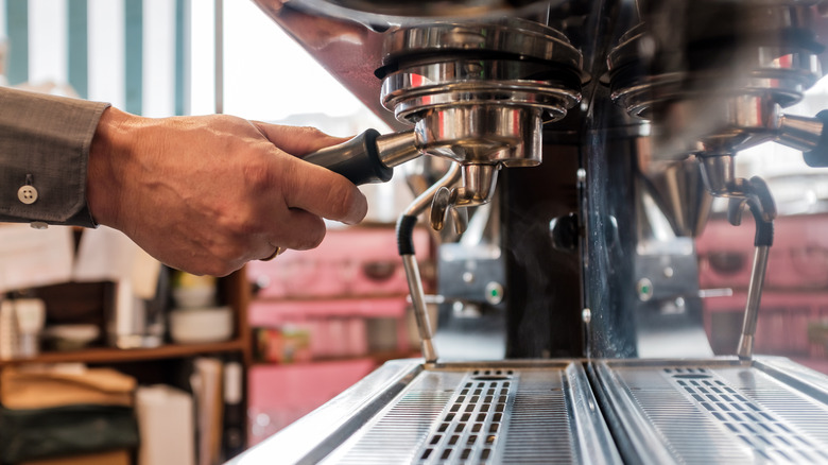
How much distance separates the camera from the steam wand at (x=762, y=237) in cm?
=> About 64.7 centimetres.
